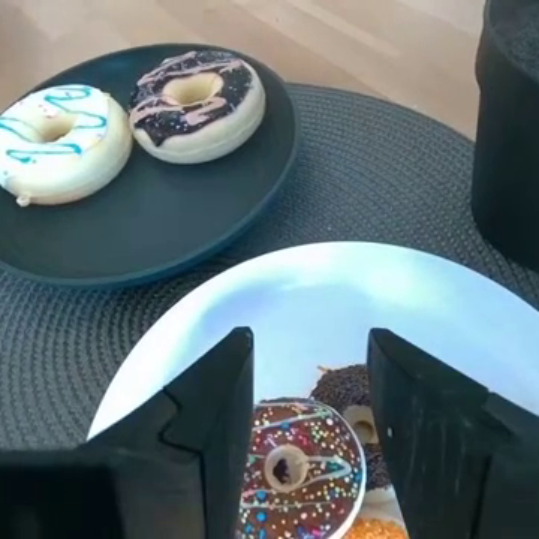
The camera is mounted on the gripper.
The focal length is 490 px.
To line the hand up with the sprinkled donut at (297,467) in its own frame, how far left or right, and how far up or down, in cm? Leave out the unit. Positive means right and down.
[-0.3, 5.9]
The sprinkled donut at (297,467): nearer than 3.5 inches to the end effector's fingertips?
Yes.
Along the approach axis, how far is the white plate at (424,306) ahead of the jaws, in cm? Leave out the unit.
10.5
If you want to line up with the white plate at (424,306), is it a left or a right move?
right
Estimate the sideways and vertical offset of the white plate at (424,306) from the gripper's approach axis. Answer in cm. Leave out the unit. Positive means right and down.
[5.8, 3.8]
